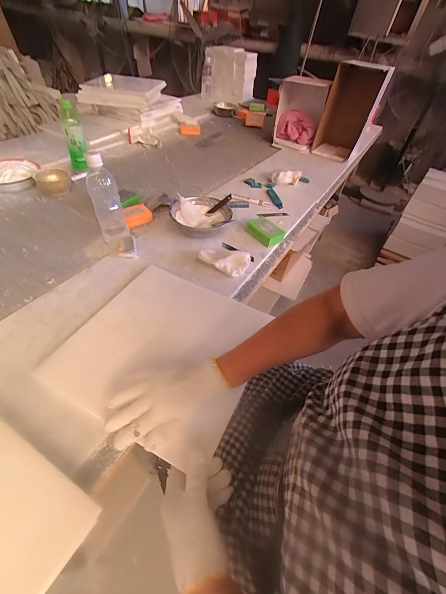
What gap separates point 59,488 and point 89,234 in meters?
0.58

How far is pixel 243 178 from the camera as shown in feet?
3.20

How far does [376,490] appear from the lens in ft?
0.52

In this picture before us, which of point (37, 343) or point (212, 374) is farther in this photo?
point (37, 343)

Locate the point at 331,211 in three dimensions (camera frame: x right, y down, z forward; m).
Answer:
(0.738, -0.582, 1.796)

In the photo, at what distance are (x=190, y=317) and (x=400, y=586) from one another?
0.42 meters

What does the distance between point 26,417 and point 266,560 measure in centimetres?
35.6

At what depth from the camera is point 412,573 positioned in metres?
0.13

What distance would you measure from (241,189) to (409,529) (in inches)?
34.99

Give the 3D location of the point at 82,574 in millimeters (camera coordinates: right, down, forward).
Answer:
(-419, 832, 787)

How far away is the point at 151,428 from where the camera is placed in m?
0.35

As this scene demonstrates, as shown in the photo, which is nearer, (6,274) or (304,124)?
(6,274)

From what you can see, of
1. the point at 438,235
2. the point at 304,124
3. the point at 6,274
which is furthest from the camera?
the point at 438,235

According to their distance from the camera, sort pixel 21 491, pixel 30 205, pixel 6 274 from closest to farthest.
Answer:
pixel 21 491
pixel 6 274
pixel 30 205

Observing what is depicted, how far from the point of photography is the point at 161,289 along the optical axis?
0.56 metres

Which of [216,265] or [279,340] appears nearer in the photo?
[279,340]

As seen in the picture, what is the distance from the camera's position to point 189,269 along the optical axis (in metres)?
0.61

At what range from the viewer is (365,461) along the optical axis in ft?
0.56

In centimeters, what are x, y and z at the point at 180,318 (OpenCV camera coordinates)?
(-8.1, 4.2, 50.7)

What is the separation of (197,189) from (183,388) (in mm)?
721

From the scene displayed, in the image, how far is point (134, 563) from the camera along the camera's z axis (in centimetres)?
84.0

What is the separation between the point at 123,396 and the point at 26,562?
0.589 feet

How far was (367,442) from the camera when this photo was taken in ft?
0.58
